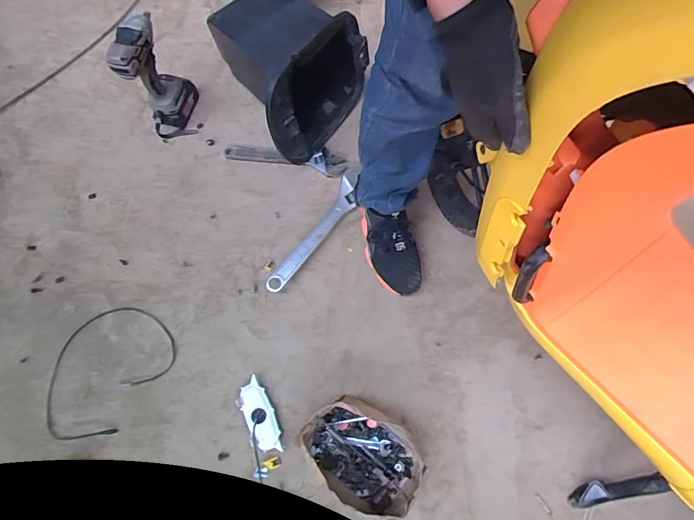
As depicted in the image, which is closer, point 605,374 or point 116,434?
point 605,374

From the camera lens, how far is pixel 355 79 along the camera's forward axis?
38.32 inches

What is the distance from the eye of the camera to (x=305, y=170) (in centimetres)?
95.9

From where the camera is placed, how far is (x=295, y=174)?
96.0 centimetres

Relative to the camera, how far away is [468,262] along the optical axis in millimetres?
900

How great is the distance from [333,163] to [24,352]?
2.414 feet

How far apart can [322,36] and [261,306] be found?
1.786 ft

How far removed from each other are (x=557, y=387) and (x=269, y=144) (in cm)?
78.8

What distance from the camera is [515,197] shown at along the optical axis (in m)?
0.451

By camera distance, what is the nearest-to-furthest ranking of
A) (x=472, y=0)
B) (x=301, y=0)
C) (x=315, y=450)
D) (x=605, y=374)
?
(x=472, y=0) → (x=605, y=374) → (x=315, y=450) → (x=301, y=0)

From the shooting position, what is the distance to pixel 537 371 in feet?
2.677

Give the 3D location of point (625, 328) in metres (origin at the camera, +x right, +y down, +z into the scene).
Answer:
(0.414, 0.102, 0.627)

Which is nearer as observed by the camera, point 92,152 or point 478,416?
point 478,416

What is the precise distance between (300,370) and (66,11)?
0.975m

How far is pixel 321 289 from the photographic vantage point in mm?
886

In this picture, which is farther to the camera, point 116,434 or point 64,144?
point 64,144

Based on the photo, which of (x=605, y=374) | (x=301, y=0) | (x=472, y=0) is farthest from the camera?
(x=301, y=0)

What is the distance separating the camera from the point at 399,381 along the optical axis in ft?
2.679

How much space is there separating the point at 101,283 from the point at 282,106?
0.523 metres

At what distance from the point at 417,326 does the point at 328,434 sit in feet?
0.883

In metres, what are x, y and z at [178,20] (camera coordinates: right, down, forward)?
(-0.409, -0.579, 1.021)

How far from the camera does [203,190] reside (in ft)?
3.099

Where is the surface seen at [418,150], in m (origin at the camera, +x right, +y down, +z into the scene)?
(0.117, -0.181, 0.694)
